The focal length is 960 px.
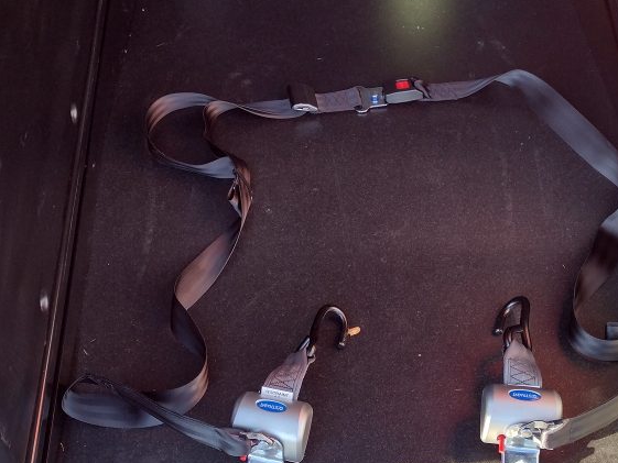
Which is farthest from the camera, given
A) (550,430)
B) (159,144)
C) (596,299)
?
(159,144)

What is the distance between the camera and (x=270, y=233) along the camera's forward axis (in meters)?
1.49

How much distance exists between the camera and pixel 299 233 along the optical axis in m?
1.49

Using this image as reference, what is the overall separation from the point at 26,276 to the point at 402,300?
524mm

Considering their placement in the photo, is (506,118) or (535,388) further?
(506,118)

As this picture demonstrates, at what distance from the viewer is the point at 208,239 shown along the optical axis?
1490mm

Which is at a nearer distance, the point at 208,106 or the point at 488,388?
the point at 488,388

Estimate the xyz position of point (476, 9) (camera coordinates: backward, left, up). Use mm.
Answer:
(-1890, -330, 438)

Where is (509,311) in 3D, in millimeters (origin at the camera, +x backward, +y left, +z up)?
(-1359, -288, -115)

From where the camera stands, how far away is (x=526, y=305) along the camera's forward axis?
4.36 feet

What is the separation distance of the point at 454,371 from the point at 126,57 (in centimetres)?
90

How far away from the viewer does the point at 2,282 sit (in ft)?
3.70

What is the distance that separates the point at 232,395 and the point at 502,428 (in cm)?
36

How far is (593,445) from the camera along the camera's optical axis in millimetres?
1223

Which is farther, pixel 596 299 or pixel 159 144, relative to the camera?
pixel 159 144

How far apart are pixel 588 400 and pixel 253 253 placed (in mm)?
539

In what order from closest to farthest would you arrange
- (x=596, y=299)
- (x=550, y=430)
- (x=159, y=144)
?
(x=550, y=430)
(x=596, y=299)
(x=159, y=144)

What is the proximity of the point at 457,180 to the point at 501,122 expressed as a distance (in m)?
0.17

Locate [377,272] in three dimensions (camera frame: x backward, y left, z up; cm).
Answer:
(-144, -10, -6)

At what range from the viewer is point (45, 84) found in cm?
137

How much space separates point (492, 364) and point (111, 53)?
92 centimetres

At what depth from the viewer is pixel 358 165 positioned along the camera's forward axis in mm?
1601

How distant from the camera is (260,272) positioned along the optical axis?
144cm
